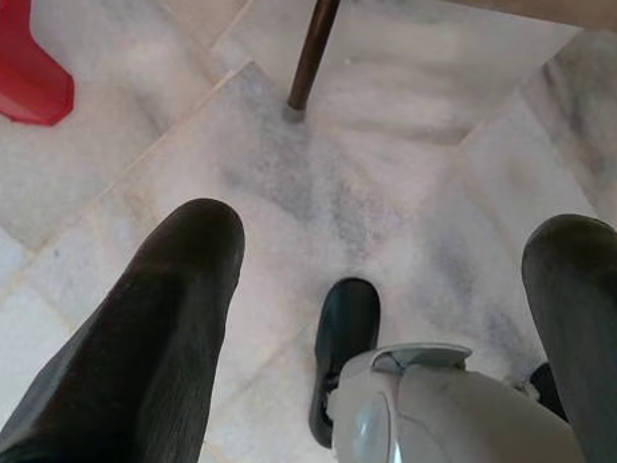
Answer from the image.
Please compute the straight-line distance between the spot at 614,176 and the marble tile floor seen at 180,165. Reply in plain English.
54.9 cm or so.

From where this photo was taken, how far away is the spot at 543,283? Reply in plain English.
Close to 9.5 cm.

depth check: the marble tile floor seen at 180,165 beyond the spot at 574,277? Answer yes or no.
Yes

